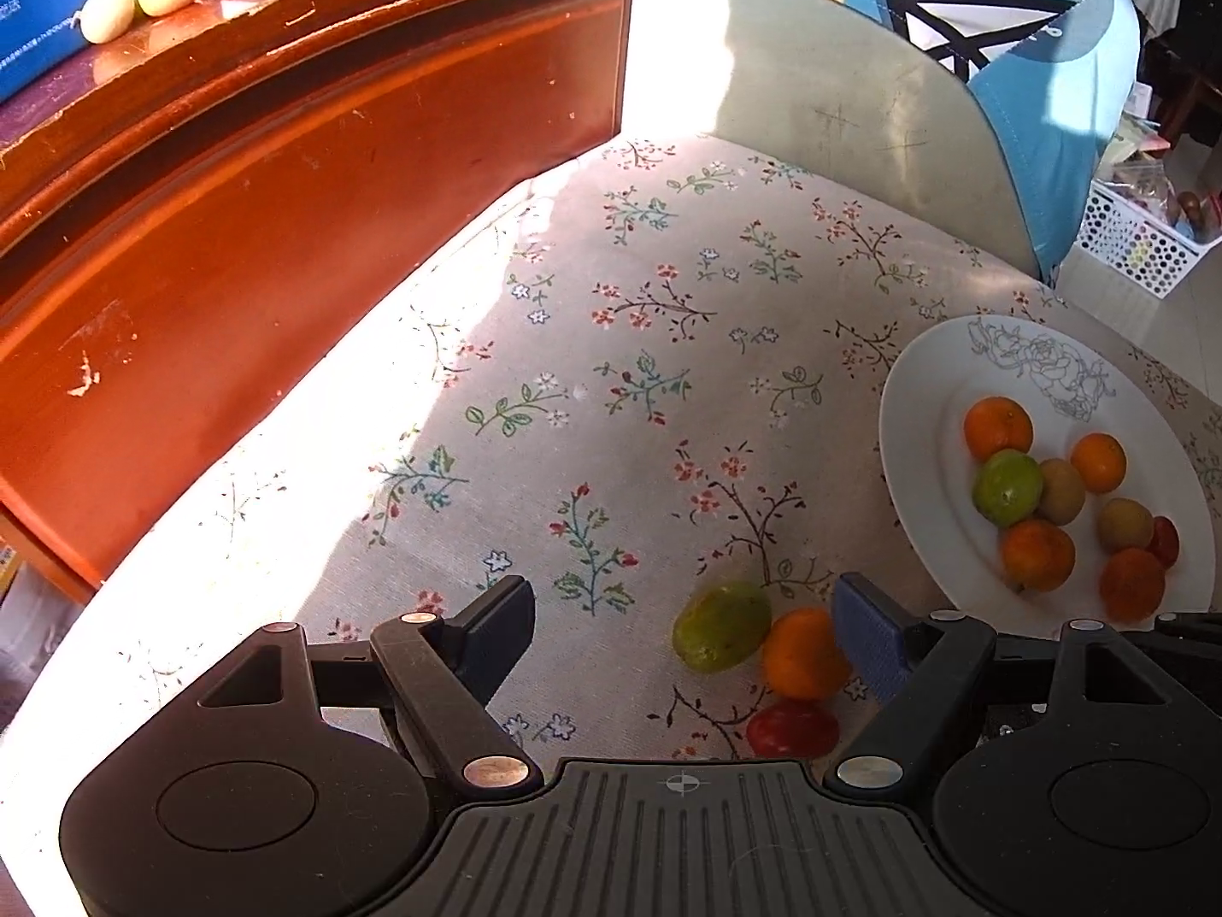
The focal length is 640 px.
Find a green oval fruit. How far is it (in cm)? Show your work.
Location: (724, 623)
Opposite edges: (679, 656), (765, 594)
Span in pixels = sqrt((765 - 679)^2 + (656 - 594)^2) = 106 px
Physical span ≈ 3.5 cm
Distance = focal length * physical span / span in pixels = 640 * 3.5 / 106 = 21.1 cm
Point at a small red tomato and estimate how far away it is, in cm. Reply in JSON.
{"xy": [785, 731], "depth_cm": 18.3}
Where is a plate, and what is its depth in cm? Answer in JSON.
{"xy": [1070, 391], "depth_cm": 30.3}
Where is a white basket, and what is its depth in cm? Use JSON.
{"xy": [1132, 241], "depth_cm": 97.7}
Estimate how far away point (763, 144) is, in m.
0.398
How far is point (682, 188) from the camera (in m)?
0.370
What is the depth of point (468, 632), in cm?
10.8
